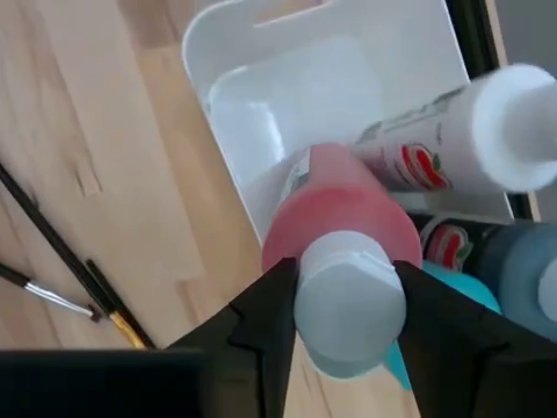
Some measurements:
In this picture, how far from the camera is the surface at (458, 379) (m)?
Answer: around 0.063 m
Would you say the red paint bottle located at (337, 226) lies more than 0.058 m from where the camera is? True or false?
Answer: true
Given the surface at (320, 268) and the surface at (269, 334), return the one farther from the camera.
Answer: the surface at (320, 268)
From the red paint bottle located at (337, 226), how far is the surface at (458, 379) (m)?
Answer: around 0.053 m
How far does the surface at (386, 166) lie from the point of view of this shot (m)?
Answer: around 0.203 m
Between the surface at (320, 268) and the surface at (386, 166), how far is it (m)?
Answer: around 0.132 m
